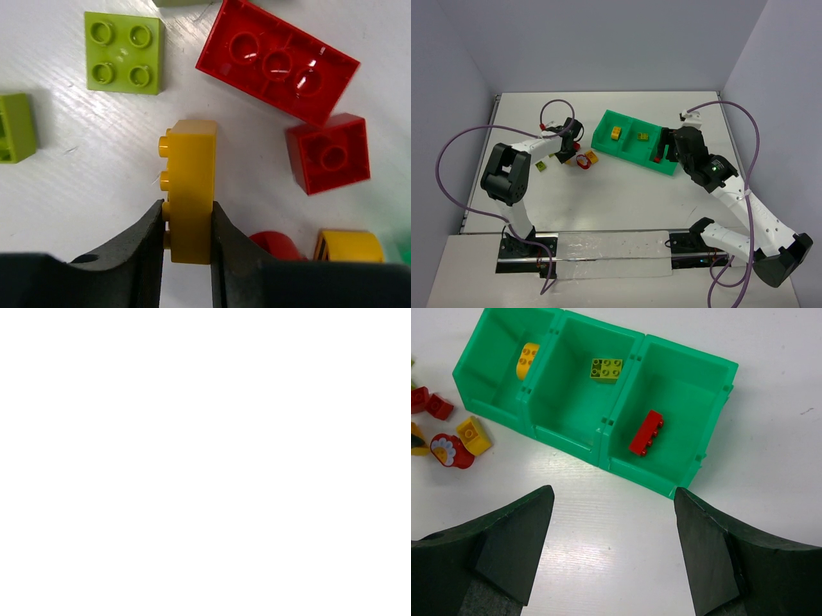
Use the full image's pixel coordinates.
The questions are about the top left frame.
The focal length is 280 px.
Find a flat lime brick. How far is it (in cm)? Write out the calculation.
Pixel: (123, 52)
Edge pixels: (120, 92), (125, 15)
Apparent size = √((125 - 120)² + (92 - 15)²) = 77 px
Real size ≈ 3.1 cm
Depth = focal length · real size / apparent size = 280 · 3.1 / 77 = 11.3 cm
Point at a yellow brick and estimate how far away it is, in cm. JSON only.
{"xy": [350, 246], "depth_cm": 15.7}
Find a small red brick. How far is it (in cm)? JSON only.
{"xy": [329, 152], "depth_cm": 13.5}
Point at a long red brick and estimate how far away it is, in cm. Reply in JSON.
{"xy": [278, 60], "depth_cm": 11.7}
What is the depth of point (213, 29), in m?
0.110
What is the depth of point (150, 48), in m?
0.117
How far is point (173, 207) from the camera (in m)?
0.125
